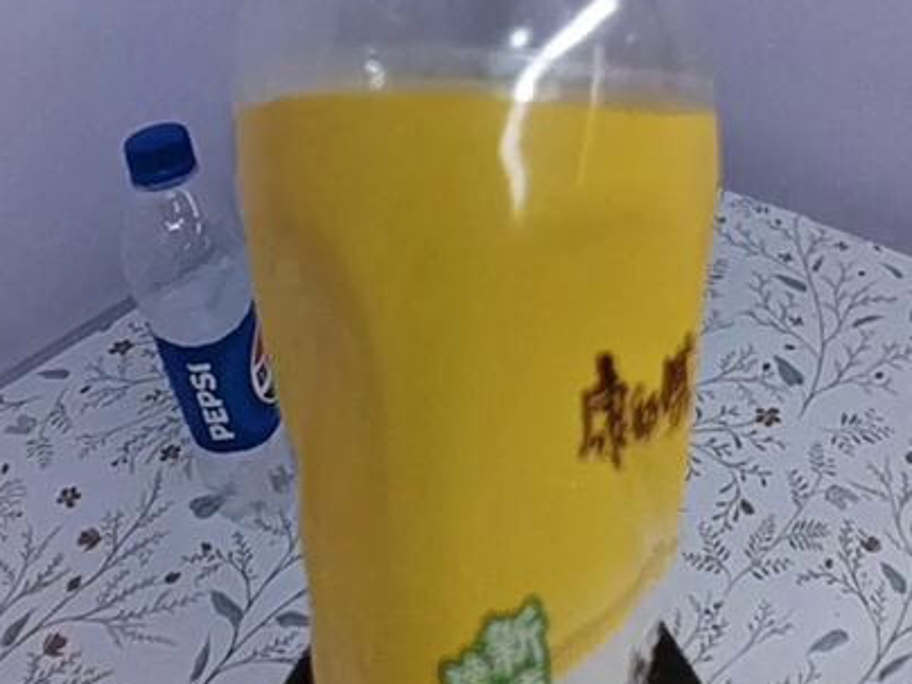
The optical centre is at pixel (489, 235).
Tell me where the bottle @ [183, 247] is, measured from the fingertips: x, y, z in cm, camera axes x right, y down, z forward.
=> (-13.5, -4.7, 22.8)
